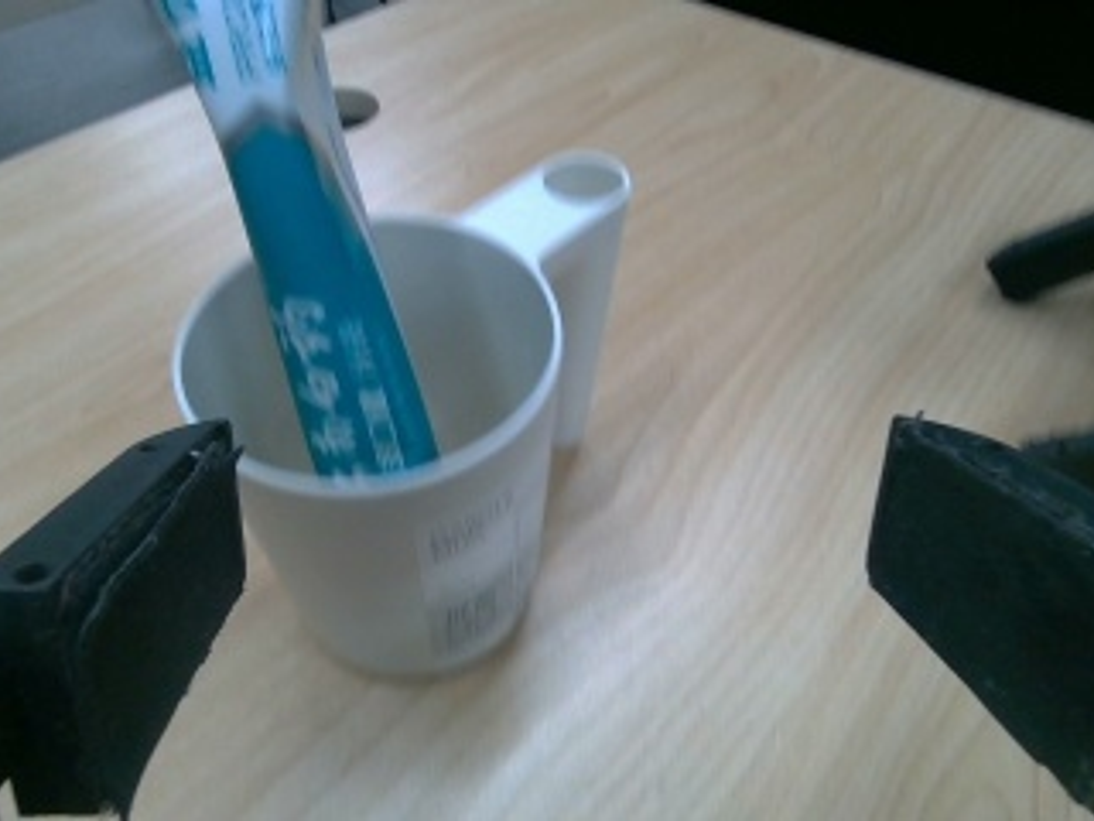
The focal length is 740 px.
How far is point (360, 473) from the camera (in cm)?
15.5
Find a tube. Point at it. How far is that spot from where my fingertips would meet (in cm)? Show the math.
Where the fingertips would meet: pixel (538, 459), depth ≈ 11.4 cm
Tube: pixel (309, 258), depth ≈ 14.4 cm
Ahead = object depth - fingertip depth = 14.4 - 11.4 = 3.0 cm
Right of the fingertips ≈ -4.2 cm
Down from the fingertips ≈ -3.7 cm
Distance = √(ahead² + right² + down²) = √(3.0² + (-4.2)² + (-3.7)²) = 6.4 cm
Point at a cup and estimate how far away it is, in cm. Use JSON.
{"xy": [391, 490], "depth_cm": 14.5}
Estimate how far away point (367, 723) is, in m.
0.194
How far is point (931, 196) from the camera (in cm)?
33.5
